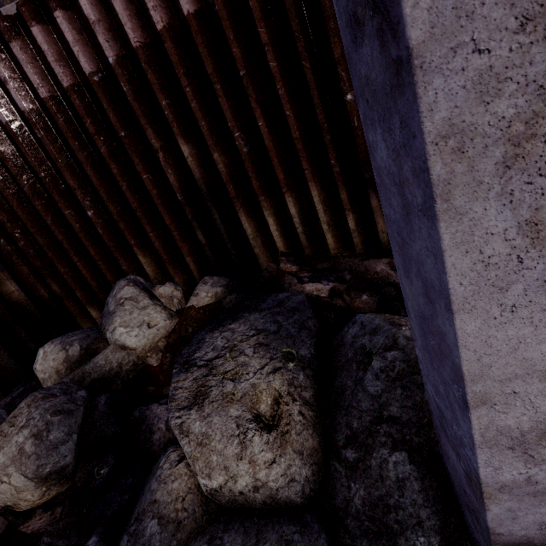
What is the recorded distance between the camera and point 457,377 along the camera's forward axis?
3.38 ft

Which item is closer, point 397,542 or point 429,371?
point 429,371

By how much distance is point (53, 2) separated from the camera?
4.37 meters

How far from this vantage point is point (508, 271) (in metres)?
0.80

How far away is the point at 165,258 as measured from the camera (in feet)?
19.8

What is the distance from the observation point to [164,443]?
11.0 ft

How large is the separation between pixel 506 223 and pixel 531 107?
278 millimetres

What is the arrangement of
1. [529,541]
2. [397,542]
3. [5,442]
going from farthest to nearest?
[5,442]
[397,542]
[529,541]

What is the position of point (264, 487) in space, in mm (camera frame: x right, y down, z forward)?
(-69, 1824, 2320)

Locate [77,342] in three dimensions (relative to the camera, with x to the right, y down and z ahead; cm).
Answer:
(-303, 108, 422)

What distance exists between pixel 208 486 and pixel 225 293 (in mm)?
3025

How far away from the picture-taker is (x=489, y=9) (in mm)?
579

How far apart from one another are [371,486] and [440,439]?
836mm

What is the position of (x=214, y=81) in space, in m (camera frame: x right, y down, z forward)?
(-0.99, -3.24, 4.62)

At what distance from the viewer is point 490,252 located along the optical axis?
784mm

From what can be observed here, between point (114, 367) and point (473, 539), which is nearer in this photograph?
point (473, 539)

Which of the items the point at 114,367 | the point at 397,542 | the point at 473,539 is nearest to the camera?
the point at 473,539

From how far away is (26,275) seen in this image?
6.24 m

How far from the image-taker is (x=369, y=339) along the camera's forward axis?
280 cm

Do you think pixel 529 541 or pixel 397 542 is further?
pixel 397 542

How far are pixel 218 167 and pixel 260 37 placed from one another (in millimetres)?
2103

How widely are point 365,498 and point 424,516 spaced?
438 mm

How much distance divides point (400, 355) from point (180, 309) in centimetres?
355
